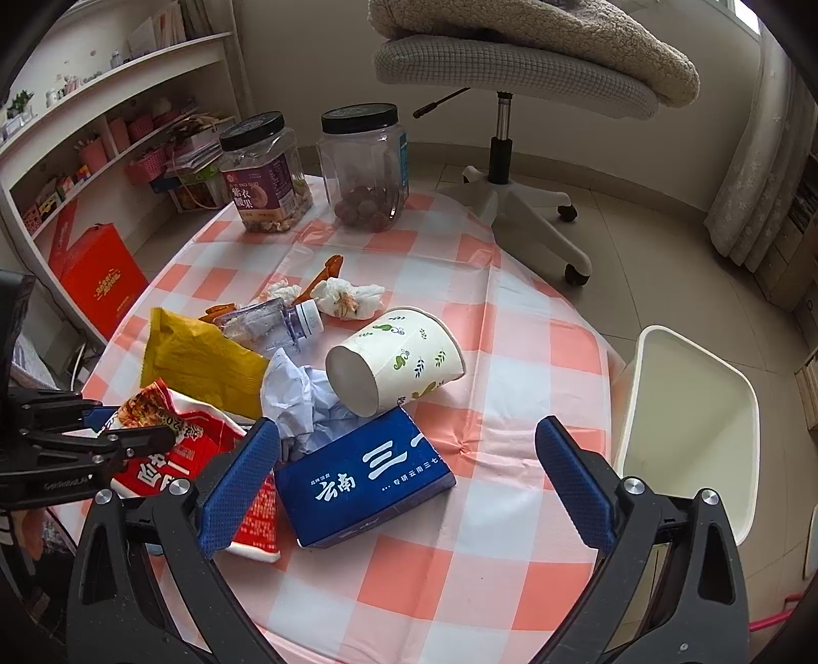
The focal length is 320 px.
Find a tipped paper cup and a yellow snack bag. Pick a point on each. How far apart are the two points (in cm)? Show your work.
Tipped paper cup: pixel (394, 363), depth ~ 20.0 cm
Yellow snack bag: pixel (205, 358), depth ~ 21.7 cm
Offset across the image ~ 15.6 cm
Depth offset = 21.7 - 20.0 = 1.7 cm
Straight-line distance = sqrt(offset across the image**2 + depth offset**2) = sqrt(15.6**2 + 1.7**2) = 15.7 cm
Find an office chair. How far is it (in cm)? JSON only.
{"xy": [501, 158], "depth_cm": 62.5}
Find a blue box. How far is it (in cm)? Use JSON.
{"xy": [363, 475], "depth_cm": 17.9}
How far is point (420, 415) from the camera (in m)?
0.245
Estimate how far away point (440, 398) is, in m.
0.253
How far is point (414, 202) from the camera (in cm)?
44.6
